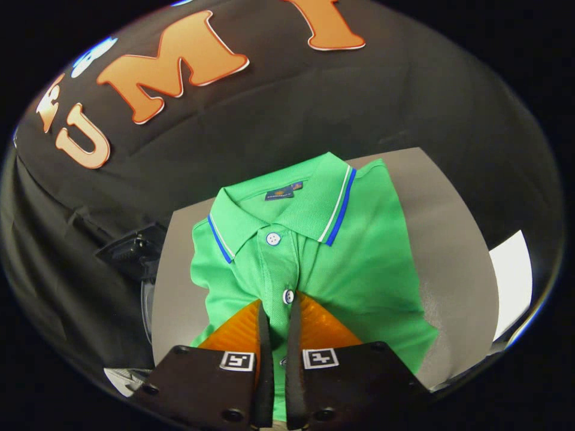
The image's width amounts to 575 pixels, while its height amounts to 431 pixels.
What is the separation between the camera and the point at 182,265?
216 millimetres

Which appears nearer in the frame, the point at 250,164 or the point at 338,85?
the point at 338,85

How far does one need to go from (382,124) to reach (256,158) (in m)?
0.489

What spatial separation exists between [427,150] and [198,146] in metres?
0.960

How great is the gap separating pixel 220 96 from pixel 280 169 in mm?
383

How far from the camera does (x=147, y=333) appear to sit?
1.427 feet

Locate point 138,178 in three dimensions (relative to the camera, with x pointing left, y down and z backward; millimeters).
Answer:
(626, -183, -620)

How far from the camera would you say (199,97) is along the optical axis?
41.7 cm

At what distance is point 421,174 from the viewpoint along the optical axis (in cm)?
24.8

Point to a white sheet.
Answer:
(511, 281)

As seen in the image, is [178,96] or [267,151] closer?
[178,96]

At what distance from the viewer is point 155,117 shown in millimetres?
426

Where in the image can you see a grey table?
[447, 240]

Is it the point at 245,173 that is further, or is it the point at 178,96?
the point at 245,173

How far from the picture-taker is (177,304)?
17.9 centimetres

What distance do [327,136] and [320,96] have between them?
0.575 ft

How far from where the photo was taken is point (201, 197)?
0.787m

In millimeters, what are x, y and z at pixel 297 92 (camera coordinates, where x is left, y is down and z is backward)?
(-34, -417, -456)

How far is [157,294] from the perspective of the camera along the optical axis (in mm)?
195
